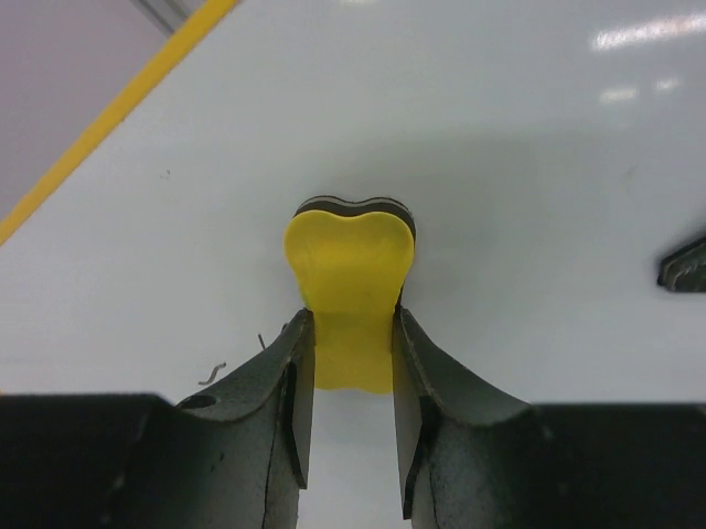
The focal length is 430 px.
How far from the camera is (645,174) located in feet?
0.408

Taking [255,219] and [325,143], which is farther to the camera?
[255,219]

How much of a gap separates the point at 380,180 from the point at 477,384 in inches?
2.74

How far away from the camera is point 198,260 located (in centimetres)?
16.4

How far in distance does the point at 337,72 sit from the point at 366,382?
100mm

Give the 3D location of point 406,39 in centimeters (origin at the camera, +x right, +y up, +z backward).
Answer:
(1.3, 6.1, -11.4)

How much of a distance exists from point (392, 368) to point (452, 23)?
105mm

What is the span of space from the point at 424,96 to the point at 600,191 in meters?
0.061

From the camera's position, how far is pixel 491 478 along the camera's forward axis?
0.161 ft

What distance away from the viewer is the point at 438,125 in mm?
122

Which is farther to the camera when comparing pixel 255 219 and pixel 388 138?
pixel 255 219

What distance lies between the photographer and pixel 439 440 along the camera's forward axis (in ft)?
0.202

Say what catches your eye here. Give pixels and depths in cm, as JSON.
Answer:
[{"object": "yellow eraser", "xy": [352, 265], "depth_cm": 12.7}]

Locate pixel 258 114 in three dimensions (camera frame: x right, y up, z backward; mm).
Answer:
(-30, 46, -129)

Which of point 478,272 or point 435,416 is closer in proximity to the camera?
point 435,416

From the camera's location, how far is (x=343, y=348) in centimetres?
14.4

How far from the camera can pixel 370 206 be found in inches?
4.96

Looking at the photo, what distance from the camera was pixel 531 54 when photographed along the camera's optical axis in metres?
0.113
